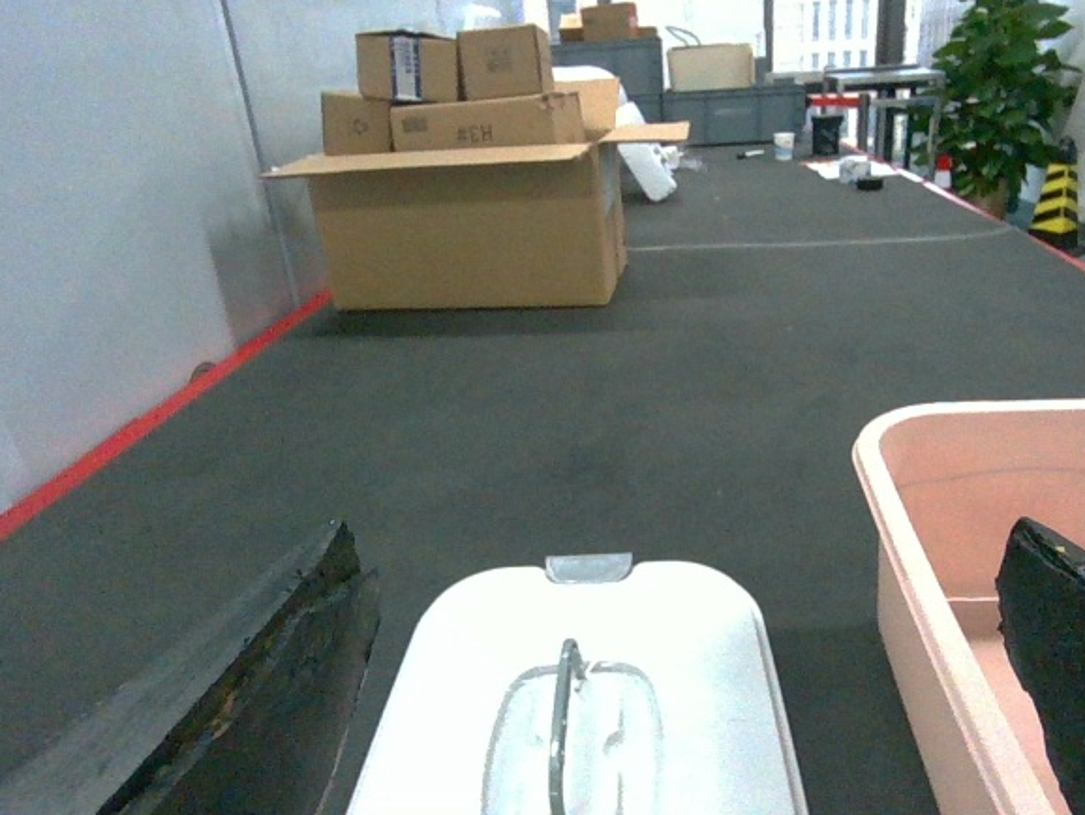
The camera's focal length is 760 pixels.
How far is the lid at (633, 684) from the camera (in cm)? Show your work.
Real size: about 23.9 cm
Endpoints: (395, 684), (779, 684)
Size in the image = 779 - 395 = 384 px
Depth = focal length * real size / size in the image = 760 * 23.9 / 384 = 47.3 cm
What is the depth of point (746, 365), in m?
0.94
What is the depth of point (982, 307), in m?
1.08
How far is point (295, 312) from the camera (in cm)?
127.9
